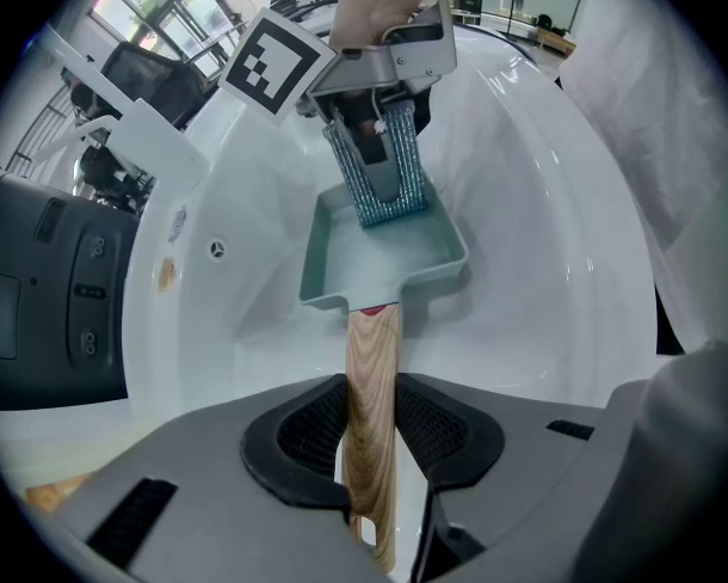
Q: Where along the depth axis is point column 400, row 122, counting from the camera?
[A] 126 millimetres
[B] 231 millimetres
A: A
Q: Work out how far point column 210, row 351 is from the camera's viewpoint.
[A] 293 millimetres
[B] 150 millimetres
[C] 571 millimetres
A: B
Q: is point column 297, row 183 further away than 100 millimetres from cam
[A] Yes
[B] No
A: A
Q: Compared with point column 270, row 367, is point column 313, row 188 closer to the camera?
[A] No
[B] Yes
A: A
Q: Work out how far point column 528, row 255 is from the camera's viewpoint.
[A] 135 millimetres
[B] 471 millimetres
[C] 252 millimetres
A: A
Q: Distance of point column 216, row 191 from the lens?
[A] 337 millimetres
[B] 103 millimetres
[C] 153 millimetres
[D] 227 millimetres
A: C
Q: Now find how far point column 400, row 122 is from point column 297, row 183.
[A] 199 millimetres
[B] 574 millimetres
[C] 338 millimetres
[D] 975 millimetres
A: A
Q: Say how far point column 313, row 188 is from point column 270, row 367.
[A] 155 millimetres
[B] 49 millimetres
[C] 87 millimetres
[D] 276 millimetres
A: D
